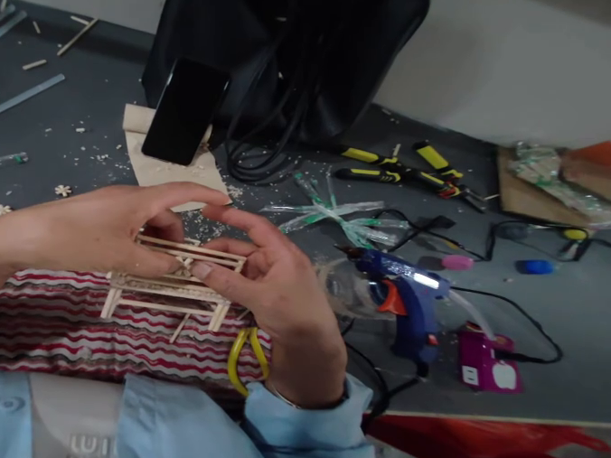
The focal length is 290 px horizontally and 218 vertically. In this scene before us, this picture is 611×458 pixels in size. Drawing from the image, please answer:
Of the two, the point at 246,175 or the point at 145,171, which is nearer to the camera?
the point at 145,171

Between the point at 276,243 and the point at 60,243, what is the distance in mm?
145

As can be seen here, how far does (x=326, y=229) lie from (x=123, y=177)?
12.24 inches

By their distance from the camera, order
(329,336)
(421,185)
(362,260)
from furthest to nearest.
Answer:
(421,185)
(362,260)
(329,336)

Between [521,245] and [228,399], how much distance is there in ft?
2.104

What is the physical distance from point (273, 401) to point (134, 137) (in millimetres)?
420

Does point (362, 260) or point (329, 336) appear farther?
point (362, 260)

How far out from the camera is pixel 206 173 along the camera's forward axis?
0.387 metres

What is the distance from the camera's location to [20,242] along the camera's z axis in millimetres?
97

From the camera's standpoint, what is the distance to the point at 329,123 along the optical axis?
458 millimetres

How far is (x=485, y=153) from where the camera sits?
786 mm

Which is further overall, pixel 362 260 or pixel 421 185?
pixel 421 185

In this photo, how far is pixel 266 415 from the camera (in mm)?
269

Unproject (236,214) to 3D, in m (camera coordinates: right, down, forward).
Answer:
(-0.049, -0.016, 0.228)

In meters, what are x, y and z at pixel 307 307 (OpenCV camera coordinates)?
(0.001, 0.068, 0.209)

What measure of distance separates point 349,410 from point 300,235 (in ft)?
0.859

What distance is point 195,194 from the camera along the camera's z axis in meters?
0.181

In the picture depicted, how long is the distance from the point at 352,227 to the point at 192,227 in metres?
0.237

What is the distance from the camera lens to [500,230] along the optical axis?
2.398 feet

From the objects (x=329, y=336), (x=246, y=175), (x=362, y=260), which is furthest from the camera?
(x=246, y=175)

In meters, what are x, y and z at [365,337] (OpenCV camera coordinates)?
(0.071, 0.190, 0.454)

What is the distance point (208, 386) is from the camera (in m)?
0.295

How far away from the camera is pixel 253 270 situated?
0.234 metres
